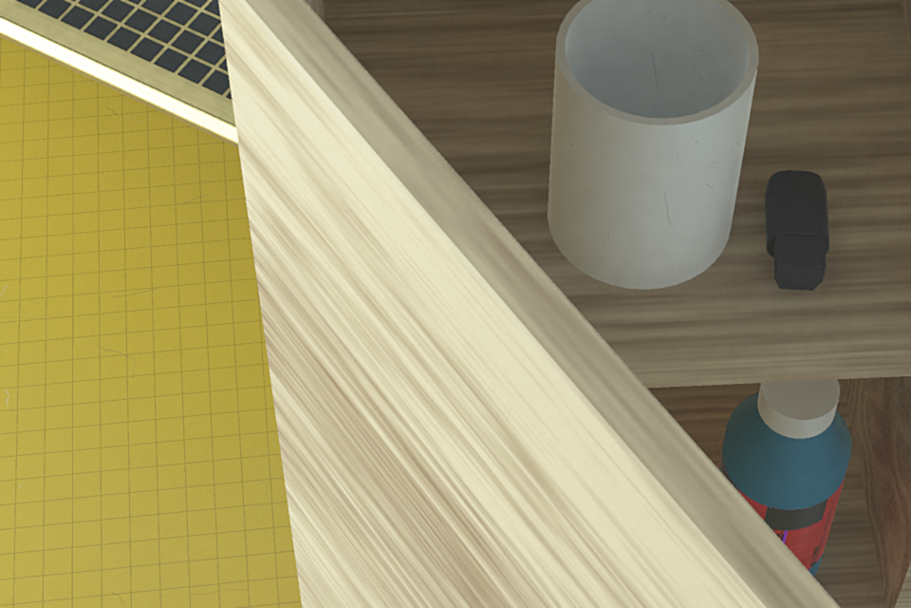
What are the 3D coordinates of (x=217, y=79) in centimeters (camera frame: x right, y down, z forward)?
(-15.4, -14.5, 131.8)

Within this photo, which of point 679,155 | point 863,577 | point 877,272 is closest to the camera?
point 679,155

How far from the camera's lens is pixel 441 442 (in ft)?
1.796

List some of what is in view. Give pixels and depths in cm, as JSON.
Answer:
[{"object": "plug", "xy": [797, 228], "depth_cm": 70.8}]

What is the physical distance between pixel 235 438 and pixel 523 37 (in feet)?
1.479

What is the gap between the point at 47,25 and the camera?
1349 millimetres

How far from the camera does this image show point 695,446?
439 mm

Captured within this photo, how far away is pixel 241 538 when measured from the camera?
113.1 centimetres

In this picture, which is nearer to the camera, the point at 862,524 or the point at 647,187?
the point at 647,187

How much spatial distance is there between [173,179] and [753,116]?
1.965 ft

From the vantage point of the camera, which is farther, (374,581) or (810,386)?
(810,386)

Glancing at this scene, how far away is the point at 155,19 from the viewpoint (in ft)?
4.429

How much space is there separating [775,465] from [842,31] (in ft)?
0.556

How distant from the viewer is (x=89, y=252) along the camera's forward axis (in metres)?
1.251

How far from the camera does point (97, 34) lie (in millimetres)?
1342

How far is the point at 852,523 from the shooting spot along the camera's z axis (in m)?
0.886

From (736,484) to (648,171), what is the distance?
0.195 metres

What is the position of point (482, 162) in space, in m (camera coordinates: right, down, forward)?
(0.010, -0.052, 0.748)
